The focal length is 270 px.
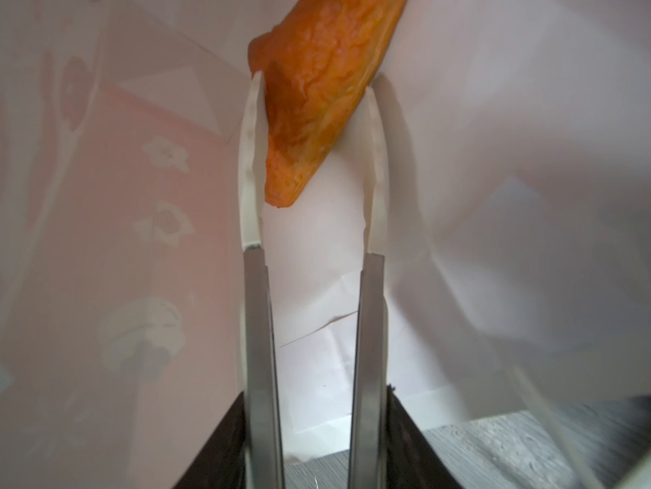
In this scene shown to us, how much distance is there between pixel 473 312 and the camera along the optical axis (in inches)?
5.40

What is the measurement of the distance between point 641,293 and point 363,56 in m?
0.141

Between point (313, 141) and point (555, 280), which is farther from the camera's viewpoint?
point (313, 141)

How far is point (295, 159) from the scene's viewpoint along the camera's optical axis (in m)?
0.157

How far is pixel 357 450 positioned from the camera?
75mm

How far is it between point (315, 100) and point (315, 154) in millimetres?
28

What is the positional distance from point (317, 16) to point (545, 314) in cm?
15.8

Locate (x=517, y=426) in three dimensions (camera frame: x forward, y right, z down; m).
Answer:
(0.126, 0.087, 0.077)

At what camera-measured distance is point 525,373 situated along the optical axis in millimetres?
124

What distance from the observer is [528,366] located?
0.124 metres

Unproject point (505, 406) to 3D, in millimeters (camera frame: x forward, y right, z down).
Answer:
(129, 83, 70)

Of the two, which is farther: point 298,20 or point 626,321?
point 298,20

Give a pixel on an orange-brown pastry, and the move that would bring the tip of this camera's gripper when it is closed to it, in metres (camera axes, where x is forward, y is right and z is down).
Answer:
(320, 63), offset (0.036, 0.002, -0.131)

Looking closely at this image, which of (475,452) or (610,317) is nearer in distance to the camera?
(610,317)

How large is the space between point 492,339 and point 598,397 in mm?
38

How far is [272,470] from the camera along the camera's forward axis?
0.233ft

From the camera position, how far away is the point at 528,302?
0.124 meters

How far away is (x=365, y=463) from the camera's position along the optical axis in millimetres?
73
